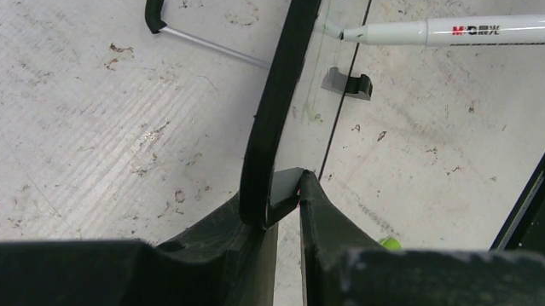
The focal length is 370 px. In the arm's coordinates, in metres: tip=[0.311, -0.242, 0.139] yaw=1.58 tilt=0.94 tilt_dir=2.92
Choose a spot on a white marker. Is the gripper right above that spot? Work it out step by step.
White marker: pixel (523, 29)
Spot straight below the gripper: (239, 161)
Error right in the image ~ 0.068 m
Error up in the image ~ 0.052 m
Image right, in the arm's axes = (cos(yaw), sin(yaw)) = (cos(1.58), sin(1.58)) = (-0.009, 1.000)
Image up, in the arm's axes = (-sin(yaw), cos(yaw)) = (-1.000, -0.009)
Move = error right * image right + error up * image up = 0.068 * (-0.009, 1.000) + 0.052 * (-1.000, -0.009) = (-0.053, 0.068) m
New position = tip + move = (0.311, -0.242) + (-0.053, 0.068) = (0.258, -0.174) m
Distance to move = sqrt((-0.053)**2 + 0.068**2) = 0.086 m
Lined up (within 0.02 m)? 0.086 >= 0.02, so no
